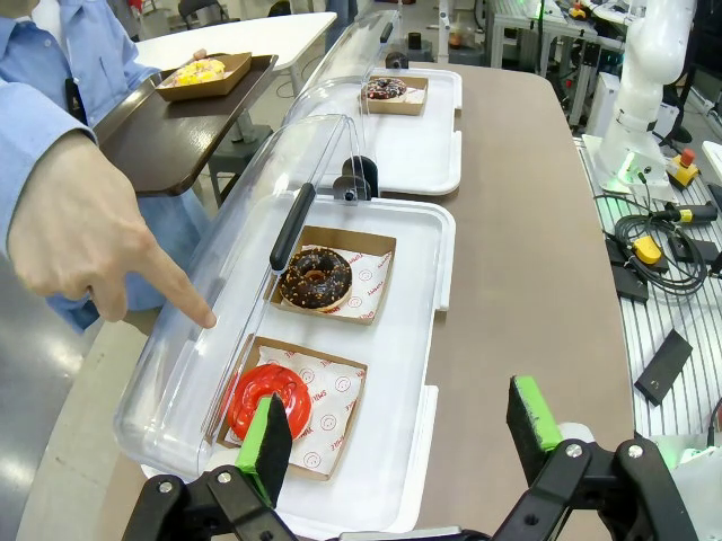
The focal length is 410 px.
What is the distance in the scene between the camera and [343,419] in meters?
0.41

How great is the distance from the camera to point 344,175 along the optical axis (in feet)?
1.94

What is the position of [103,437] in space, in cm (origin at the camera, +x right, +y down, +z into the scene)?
(-94.3, 59.9, 126.8)

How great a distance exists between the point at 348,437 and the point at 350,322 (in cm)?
14.4

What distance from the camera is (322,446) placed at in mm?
392

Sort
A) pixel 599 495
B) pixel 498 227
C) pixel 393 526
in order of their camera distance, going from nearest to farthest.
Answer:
pixel 599 495
pixel 393 526
pixel 498 227

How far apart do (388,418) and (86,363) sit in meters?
1.58

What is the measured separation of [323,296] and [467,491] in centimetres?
28.2

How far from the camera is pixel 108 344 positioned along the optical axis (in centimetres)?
152.5

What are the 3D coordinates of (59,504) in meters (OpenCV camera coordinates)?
(-1.096, 0.841, 1.078)

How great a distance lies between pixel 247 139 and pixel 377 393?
62.01 inches

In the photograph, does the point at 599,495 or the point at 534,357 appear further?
the point at 534,357

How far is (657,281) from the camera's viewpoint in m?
0.68

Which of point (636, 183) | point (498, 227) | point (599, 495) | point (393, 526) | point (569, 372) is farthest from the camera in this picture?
point (636, 183)

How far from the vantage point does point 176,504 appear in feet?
0.27

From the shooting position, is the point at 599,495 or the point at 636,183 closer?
the point at 599,495

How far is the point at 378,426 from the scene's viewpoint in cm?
41.1

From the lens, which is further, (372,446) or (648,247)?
(648,247)

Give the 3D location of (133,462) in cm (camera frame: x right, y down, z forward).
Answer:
(-24.7, 20.7, 38.5)

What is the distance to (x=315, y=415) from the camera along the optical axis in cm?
41.4

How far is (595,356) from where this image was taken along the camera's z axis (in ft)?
1.54

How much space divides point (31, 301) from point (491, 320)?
2153 mm

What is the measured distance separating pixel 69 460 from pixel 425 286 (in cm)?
152.0
